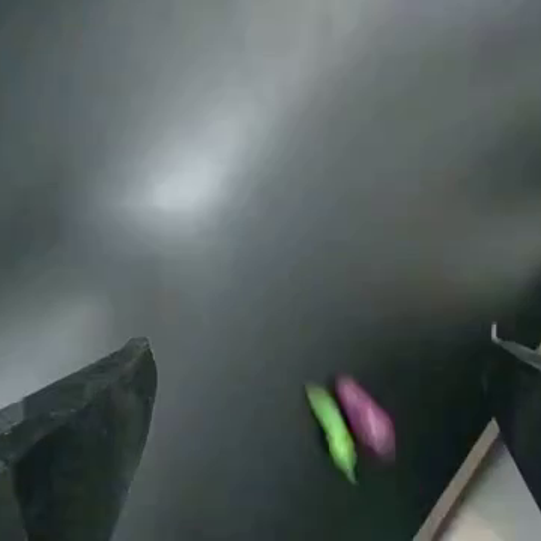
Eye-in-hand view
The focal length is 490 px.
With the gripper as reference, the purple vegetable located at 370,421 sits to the right.
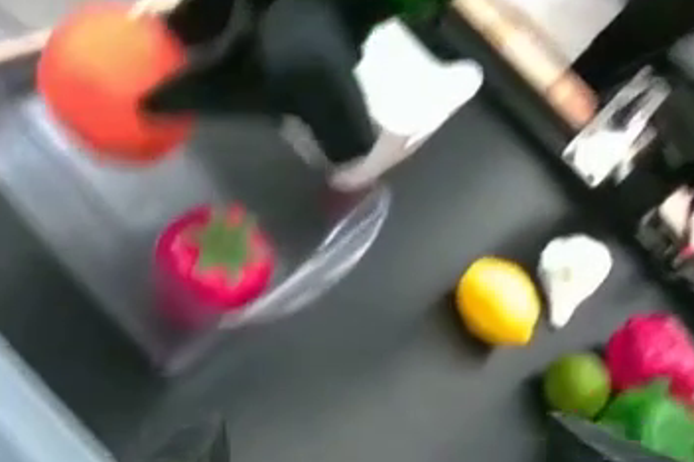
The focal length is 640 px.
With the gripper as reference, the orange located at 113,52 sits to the left.
